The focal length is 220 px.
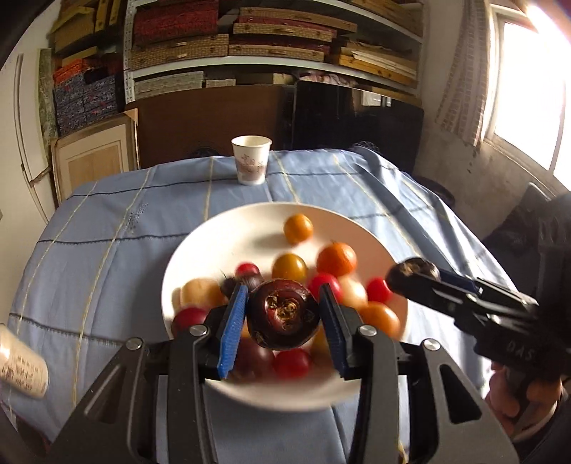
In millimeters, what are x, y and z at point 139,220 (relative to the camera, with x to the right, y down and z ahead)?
(-237, -25, 308)

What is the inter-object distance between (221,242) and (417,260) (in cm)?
21.4

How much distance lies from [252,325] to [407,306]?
16.5 centimetres

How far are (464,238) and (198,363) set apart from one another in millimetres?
459

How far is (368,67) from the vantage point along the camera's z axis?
0.95 meters

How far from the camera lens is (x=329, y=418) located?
13.5 cm

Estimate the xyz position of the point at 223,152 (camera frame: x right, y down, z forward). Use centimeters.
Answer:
(-32.2, -45.4, 112.1)

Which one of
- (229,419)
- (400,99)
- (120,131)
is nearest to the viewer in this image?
(229,419)

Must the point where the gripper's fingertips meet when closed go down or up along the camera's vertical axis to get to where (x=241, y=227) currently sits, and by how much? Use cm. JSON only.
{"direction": "up", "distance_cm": 4.5}

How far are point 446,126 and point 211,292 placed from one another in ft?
5.29

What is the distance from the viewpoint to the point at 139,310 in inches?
7.67

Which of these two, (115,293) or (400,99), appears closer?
(115,293)

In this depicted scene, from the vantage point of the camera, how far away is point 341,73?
3.368 ft

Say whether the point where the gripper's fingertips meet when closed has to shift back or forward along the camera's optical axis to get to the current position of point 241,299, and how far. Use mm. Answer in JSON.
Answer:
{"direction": "back", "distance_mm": 23}

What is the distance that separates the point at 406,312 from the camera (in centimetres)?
18.3

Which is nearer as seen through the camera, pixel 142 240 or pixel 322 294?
pixel 322 294

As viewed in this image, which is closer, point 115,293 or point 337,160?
point 115,293

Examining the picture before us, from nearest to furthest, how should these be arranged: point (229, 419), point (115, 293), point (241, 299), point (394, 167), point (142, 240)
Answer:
point (241, 299) → point (229, 419) → point (115, 293) → point (142, 240) → point (394, 167)

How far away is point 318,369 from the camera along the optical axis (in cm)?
15.2

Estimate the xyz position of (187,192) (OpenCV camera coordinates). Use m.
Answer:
(-0.177, -0.080, 0.380)

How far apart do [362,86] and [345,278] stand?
1.43 meters

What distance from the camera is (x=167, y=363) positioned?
0.06 m

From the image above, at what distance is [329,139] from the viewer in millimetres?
1143

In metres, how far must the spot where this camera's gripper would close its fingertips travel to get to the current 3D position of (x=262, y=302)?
0.02

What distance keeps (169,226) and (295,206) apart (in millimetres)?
193

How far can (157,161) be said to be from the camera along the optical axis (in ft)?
3.35

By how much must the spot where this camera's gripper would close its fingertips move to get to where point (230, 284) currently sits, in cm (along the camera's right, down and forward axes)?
(-4.3, 0.6, 4.5)
